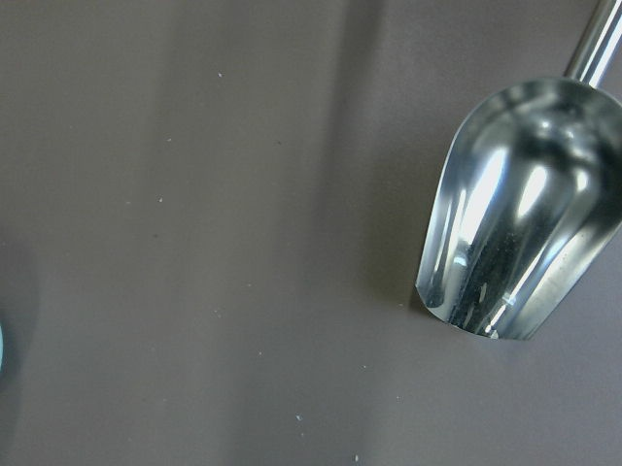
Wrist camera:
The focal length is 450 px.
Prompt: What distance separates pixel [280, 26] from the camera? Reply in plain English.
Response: Looks like 32.5 centimetres.

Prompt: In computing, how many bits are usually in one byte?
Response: Eight bits

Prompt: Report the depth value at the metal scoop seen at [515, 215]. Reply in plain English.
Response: Depth: 27.3 centimetres.

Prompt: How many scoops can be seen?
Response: One

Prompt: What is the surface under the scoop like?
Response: A plain, flat grey surface

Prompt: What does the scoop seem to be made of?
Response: Shiny metal

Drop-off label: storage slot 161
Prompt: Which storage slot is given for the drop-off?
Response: The drop-off is storage slot 161.

